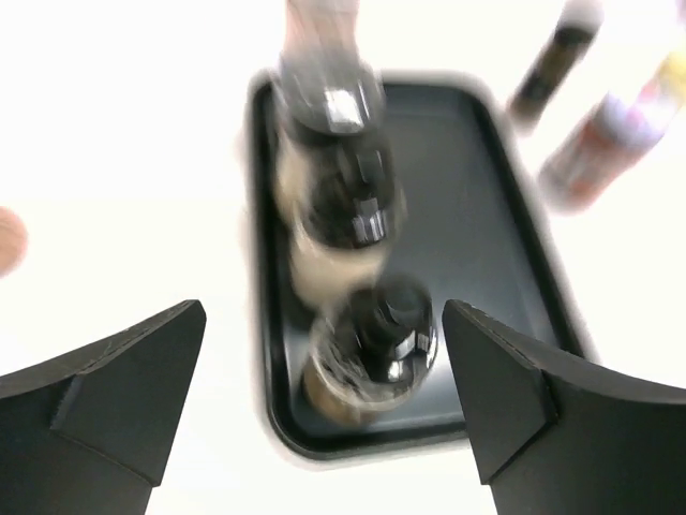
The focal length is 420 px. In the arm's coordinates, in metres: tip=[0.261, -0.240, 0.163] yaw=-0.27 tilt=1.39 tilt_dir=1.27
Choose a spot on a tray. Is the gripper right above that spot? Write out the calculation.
Tray: at (470, 244)
Going straight down, the gripper lands at: (289, 397)
Gap right in the image ≈ 0.152 m
Gap up in the image ≈ 0.136 m
Image right, in the arm's axes = (cos(yaw), sin(yaw)) = (cos(-0.27), sin(-0.27)) = (0.964, -0.267)
Image up, in the arm's axes = (-sin(yaw), cos(yaw)) = (0.267, 0.964)
Move = gap right × image right + gap up × image up = 0.152 × (0.964, -0.267) + 0.136 × (0.267, 0.964) = (0.183, 0.091) m
New position = tip + move = (0.261, -0.240) + (0.183, 0.091) = (0.444, -0.149) m
Length of the move = √(0.183² + 0.091²) = 0.204 m
Lined up (within 0.02 m)? 0.204 ≥ 0.02, so no
